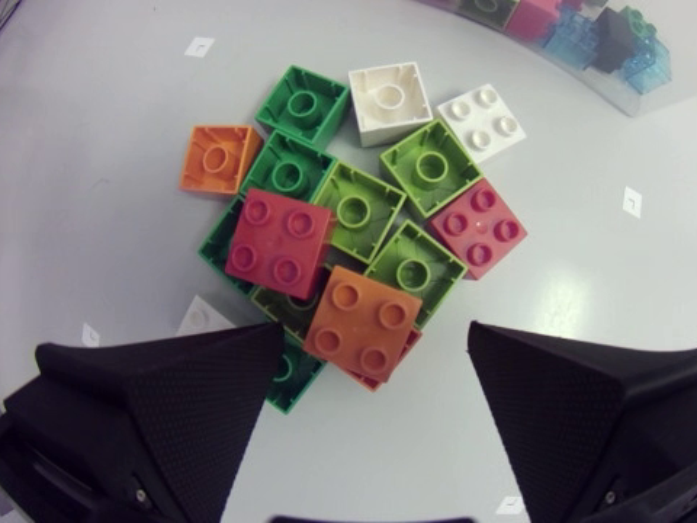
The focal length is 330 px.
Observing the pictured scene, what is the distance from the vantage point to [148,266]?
160 millimetres

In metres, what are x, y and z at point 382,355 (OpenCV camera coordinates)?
(0.011, 0.031, 0.106)

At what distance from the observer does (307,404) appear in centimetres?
15.2

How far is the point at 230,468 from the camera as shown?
69mm

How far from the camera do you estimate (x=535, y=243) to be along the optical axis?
14.3cm

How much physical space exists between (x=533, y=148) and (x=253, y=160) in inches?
5.46

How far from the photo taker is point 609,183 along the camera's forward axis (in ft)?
0.457

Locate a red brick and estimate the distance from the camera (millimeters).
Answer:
[278, 241], 110 millimeters

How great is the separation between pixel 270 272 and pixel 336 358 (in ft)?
0.118

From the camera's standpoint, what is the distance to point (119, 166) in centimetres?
16.4

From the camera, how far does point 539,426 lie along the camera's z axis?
0.200 ft

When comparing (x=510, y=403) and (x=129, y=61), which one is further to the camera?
(x=129, y=61)

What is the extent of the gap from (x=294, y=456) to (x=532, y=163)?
0.197 meters

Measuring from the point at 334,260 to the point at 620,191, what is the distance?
0.542 ft

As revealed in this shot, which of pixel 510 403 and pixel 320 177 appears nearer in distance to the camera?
pixel 510 403

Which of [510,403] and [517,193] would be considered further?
[517,193]

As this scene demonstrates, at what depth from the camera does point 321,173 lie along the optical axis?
0.460 feet

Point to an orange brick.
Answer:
(362, 323)

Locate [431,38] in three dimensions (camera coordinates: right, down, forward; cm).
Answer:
(4.4, -12.4, 14.9)
